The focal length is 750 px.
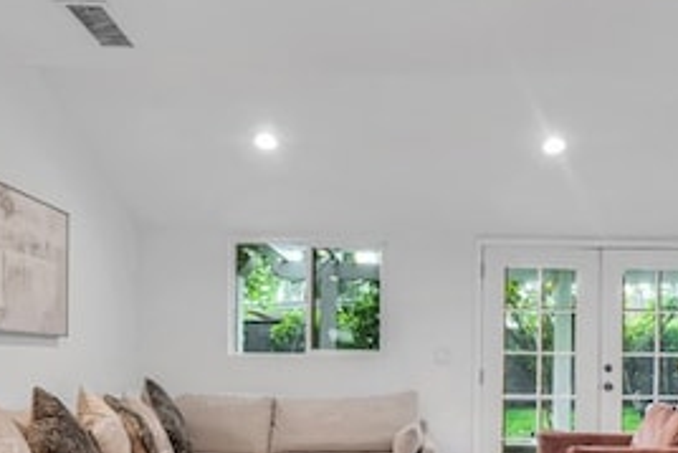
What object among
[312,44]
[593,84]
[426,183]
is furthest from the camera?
[426,183]

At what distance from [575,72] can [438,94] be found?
2.87 feet

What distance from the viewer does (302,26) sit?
3134 mm

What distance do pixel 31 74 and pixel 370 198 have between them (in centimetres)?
218

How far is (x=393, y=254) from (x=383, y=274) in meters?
0.17

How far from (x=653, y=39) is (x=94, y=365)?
3.63 m

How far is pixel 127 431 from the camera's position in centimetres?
396

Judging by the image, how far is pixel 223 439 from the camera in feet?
16.5

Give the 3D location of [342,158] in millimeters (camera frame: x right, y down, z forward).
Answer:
(43, -407, 4882)

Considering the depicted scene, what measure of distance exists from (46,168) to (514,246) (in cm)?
316

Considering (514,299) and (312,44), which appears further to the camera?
(514,299)

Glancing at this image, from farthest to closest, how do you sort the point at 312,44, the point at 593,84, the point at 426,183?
the point at 426,183 > the point at 593,84 > the point at 312,44

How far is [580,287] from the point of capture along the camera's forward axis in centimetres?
545

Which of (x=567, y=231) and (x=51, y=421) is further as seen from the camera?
(x=567, y=231)

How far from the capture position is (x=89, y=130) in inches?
186

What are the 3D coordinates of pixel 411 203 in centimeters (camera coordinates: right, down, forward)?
(52, -14, 529)

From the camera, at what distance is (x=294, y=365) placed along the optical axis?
18.0 ft

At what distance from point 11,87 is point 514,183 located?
2.96m

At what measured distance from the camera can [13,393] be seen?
371 cm

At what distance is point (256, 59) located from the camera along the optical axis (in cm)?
348

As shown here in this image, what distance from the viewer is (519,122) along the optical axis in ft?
14.4

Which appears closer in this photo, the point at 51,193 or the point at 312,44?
the point at 312,44

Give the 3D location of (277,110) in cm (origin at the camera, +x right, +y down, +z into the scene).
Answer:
(-33, -63, 448)
